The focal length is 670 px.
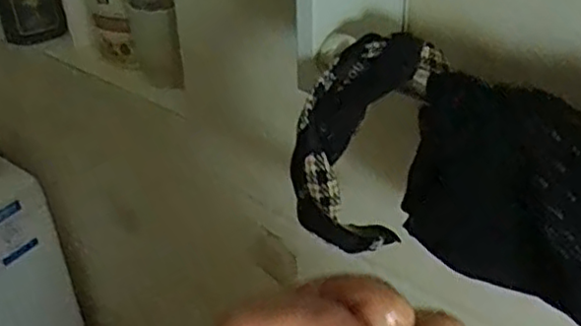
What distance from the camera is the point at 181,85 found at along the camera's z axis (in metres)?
0.80

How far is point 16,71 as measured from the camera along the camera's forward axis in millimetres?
998

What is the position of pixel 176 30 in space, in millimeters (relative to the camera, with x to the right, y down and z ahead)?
(-122, -143, 713)

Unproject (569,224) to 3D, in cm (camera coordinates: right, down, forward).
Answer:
(14.1, 3.1, 33.9)

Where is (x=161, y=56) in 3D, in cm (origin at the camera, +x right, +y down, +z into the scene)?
(-14.8, -12.2, 75.9)

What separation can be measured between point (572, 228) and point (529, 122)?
0.190ft

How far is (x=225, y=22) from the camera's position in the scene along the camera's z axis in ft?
2.33

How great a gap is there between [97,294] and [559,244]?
0.91 metres

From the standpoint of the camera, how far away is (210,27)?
71.4 centimetres

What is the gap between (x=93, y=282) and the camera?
3.600ft

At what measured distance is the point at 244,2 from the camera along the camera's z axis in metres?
0.68

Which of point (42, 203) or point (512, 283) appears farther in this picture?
point (42, 203)

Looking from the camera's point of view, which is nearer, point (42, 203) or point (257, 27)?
point (257, 27)

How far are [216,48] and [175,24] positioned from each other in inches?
2.38

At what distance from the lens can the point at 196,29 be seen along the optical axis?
71.4 cm

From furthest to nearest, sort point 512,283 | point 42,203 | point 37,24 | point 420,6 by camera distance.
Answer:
1. point 42,203
2. point 37,24
3. point 420,6
4. point 512,283

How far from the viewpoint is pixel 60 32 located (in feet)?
3.07

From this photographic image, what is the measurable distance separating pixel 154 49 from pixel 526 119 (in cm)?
50.5

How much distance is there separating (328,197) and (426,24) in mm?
166

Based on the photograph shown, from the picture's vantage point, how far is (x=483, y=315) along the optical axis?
0.60 m

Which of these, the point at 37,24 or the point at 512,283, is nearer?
the point at 512,283

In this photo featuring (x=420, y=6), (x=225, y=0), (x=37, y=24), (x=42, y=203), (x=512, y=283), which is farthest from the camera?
(x=42, y=203)

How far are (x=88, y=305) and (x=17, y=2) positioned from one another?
51.2 centimetres
